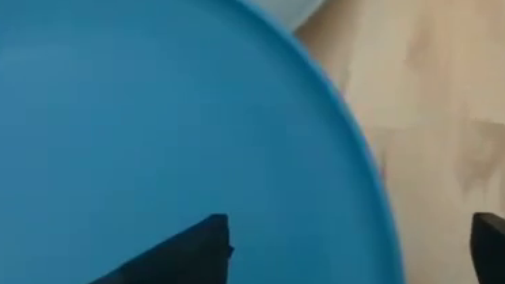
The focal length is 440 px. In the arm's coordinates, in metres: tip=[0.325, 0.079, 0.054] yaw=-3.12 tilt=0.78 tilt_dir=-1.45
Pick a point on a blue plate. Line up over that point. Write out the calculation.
Blue plate: pixel (105, 109)
Going straight down, the gripper lands at: (352, 253)
Offset right in the picture ~ -0.094 m
Offset up in the picture ~ 0.056 m
Picture right, in the arm's axes = (cos(yaw), sin(yaw)) = (cos(-3.12), sin(-3.12)) = (-1.000, -0.022)
Picture up, in the arm's axes = (-sin(yaw), cos(yaw)) = (0.022, -1.000)
Move = offset right * picture right + offset up * picture up = -0.094 * (-1.000, -0.022) + 0.056 * (0.022, -1.000) = (0.095, -0.054) m
Goal = tip + move = (0.325, 0.079) + (0.095, -0.054) = (0.420, 0.025) m
Length of the move = sqrt(0.095**2 + (-0.054)**2) = 0.109 m
Lined up already (within 0.02 m)? 0.109 >= 0.02, so no
